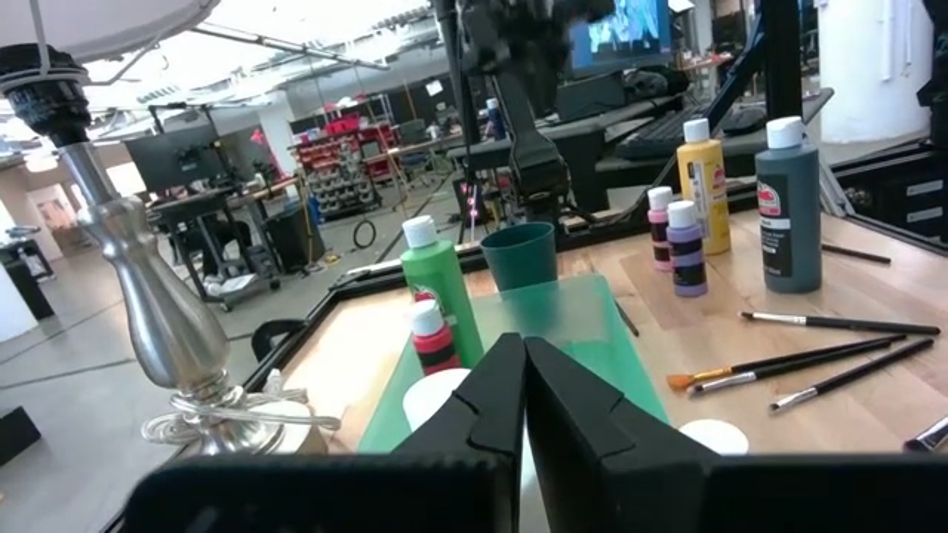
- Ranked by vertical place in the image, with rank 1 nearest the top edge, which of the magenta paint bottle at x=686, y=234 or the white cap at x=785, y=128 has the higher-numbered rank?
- the magenta paint bottle
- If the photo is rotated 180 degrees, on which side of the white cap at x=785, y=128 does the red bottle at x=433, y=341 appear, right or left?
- right
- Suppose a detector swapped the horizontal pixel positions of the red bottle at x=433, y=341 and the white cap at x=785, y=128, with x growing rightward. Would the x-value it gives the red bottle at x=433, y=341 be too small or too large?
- too large
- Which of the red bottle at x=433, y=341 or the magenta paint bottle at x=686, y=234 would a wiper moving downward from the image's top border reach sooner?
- the magenta paint bottle
